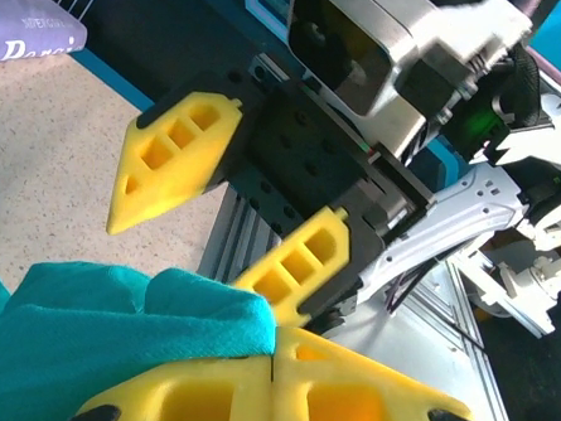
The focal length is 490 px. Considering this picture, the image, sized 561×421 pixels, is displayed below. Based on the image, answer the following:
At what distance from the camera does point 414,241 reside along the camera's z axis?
1.553ft

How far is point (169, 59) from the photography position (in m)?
0.711

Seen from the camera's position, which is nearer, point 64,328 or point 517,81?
point 64,328

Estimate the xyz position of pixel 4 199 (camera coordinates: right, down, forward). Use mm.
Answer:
(-255, -10, 444)

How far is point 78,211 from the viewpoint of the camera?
1.635 ft

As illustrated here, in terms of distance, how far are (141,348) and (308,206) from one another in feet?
0.473

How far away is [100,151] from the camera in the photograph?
57.8cm

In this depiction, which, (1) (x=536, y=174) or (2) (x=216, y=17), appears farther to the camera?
(2) (x=216, y=17)

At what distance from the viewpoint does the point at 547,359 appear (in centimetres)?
328.1

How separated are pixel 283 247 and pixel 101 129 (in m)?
0.504

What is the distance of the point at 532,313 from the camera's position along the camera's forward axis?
4.293ft

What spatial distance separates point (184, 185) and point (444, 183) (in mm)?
651

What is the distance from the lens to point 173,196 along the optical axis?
19.6 centimetres

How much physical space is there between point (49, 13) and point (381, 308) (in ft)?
2.161

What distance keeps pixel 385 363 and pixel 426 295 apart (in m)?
0.297

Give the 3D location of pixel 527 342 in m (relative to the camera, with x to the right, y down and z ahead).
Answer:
(1.664, 0.883, 3.408)

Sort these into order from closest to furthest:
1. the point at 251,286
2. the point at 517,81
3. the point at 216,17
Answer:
the point at 251,286, the point at 517,81, the point at 216,17

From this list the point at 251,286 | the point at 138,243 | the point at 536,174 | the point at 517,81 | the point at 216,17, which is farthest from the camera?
the point at 216,17

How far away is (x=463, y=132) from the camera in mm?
284

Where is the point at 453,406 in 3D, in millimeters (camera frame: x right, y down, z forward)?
(22, 25, 66)

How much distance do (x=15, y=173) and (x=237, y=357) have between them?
1.545ft

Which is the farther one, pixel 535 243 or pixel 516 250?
pixel 516 250

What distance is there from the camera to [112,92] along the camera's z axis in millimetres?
673
